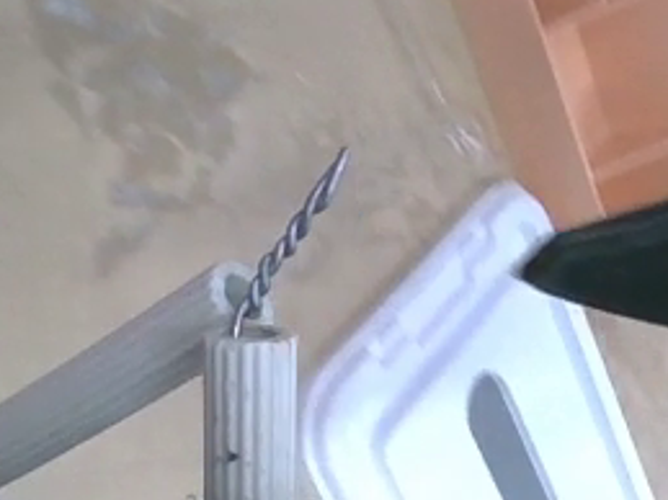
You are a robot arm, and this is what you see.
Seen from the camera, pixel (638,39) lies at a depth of 58.6 cm.
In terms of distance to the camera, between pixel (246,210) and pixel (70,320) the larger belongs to pixel (246,210).
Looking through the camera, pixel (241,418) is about 12.1 cm away.
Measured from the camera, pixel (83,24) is 40.1 cm away.
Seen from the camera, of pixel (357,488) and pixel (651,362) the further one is pixel (651,362).
